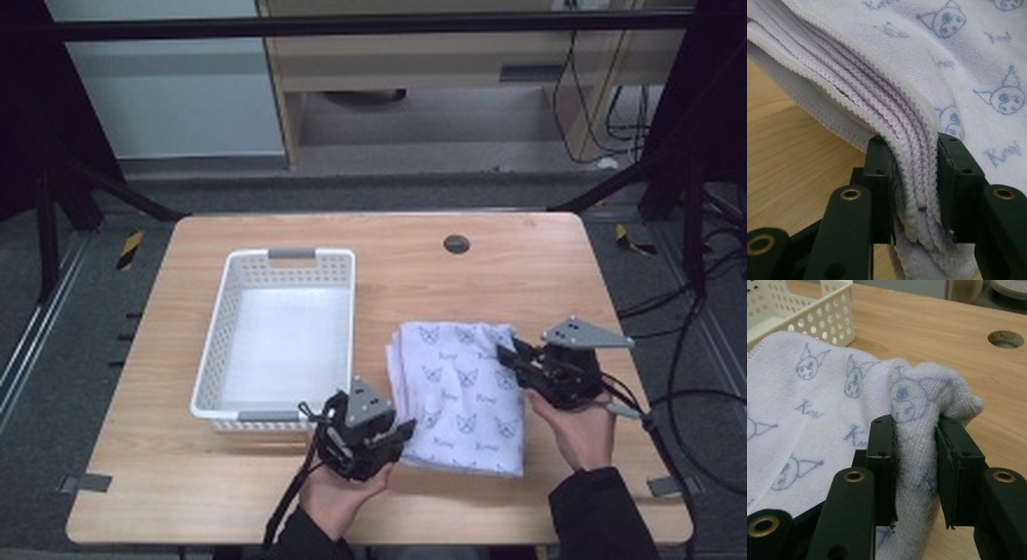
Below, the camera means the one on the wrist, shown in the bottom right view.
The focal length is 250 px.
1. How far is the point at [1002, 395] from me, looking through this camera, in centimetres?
28.0 centimetres from the camera.
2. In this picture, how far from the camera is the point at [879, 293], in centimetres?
Looks like 50.2 centimetres.
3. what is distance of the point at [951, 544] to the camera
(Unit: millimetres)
Depth: 180 millimetres.
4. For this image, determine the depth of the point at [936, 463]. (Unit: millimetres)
It's roughly 91 millimetres from the lens.
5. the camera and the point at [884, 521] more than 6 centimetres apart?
yes
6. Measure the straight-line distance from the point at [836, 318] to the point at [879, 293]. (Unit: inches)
It comes to 8.6 inches.
